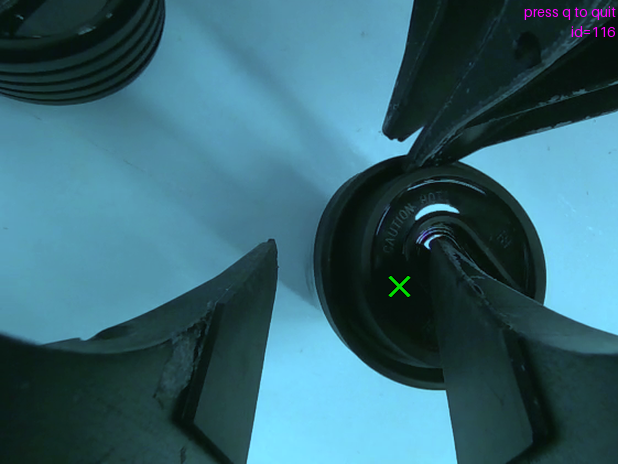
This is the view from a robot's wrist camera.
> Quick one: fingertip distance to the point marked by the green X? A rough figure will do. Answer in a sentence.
The point marked by the green X is located 2 centimetres from the end effector's fingertips.
